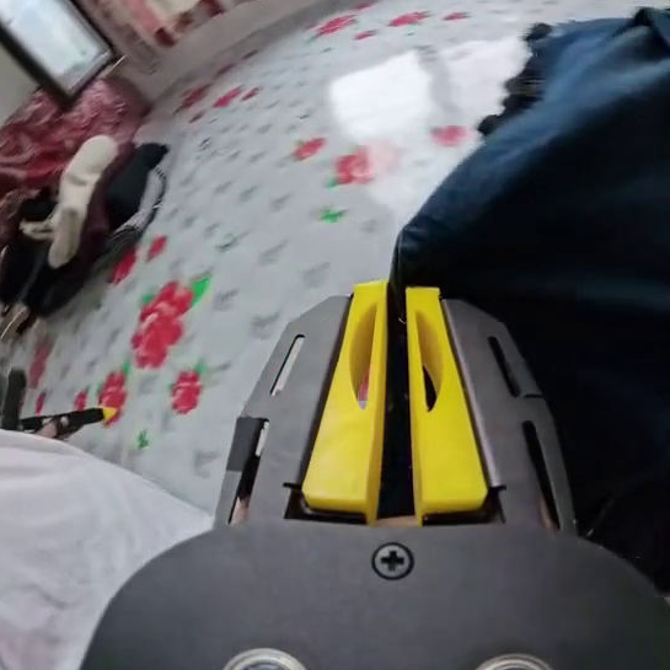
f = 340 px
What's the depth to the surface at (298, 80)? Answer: Roughly 90.5 cm
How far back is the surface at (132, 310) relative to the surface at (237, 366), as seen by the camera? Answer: Roughly 23.3 cm
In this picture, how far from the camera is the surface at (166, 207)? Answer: Roughly 90.9 cm
